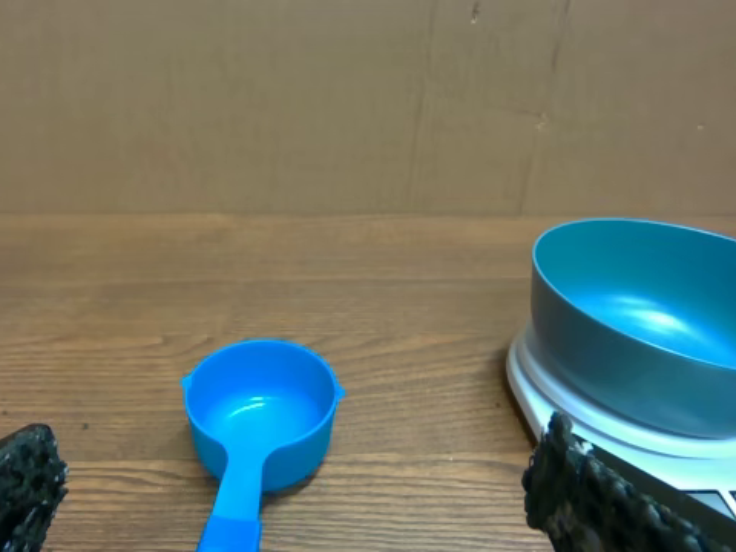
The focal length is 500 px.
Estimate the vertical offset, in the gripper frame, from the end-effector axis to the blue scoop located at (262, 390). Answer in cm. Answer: 14 cm down
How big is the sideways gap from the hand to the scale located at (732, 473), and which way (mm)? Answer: 232 mm right
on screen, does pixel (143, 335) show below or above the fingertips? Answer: Above
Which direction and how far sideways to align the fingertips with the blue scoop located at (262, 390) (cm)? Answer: 3 cm left
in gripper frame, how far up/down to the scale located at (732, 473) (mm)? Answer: 142 mm down
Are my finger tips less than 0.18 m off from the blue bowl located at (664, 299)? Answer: No
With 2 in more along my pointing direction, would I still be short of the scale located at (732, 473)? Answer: Yes
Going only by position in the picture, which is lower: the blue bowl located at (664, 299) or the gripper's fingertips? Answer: The gripper's fingertips
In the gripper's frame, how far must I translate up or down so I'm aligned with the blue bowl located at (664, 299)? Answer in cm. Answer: 10 cm down
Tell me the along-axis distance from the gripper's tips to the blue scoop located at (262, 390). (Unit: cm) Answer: 19 cm
